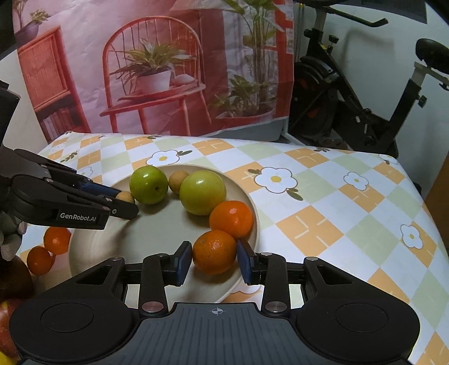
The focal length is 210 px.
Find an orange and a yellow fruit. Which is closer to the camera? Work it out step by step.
Orange: at (214, 254), depth ≈ 13.7 cm
Yellow fruit: at (173, 181), depth ≈ 24.2 cm
Compare the depths: 13.7 < 24.2
Closer to the camera: orange
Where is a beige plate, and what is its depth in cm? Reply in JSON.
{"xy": [161, 226], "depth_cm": 22.0}
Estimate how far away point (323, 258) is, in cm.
17.6
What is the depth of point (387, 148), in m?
0.688
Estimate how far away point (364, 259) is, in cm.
16.5
